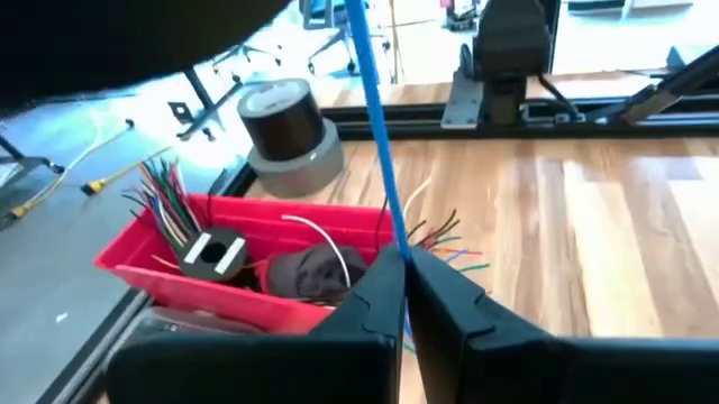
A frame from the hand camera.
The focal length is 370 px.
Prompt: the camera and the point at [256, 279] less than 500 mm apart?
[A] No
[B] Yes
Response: B

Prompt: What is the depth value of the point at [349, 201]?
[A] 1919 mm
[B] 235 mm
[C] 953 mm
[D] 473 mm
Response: D

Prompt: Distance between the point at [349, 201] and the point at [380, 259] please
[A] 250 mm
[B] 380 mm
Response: B

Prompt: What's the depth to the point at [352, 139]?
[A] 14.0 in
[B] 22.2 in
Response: B

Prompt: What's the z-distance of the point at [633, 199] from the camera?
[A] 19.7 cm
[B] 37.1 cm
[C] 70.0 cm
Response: B

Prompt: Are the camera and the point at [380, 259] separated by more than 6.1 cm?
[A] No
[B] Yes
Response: B

